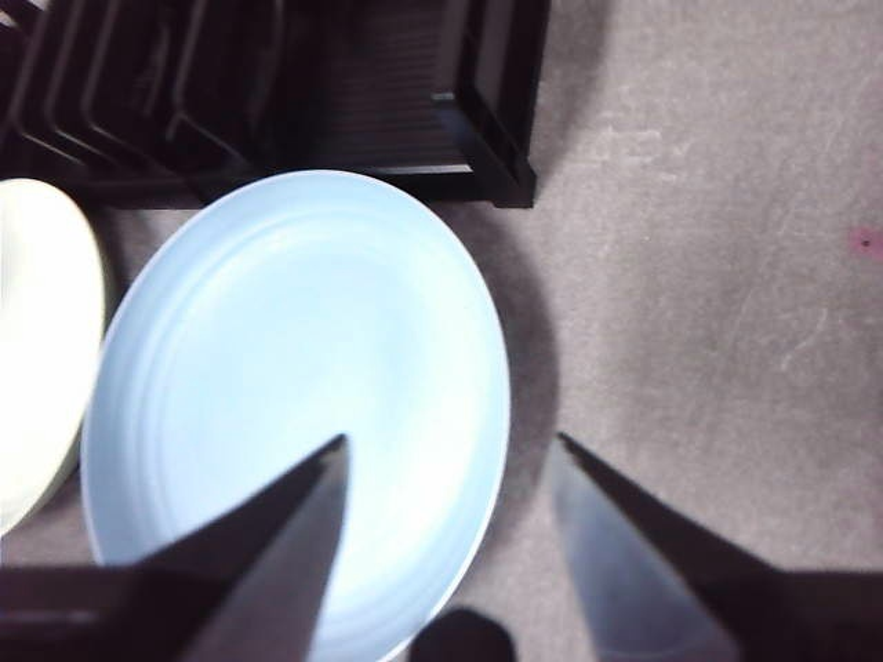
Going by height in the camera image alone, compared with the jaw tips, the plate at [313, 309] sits higher.
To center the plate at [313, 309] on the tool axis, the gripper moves 2.5 in to the left and 0.8 in down.
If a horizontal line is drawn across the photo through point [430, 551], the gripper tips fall above it.
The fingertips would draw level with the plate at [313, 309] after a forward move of 6.0 in.
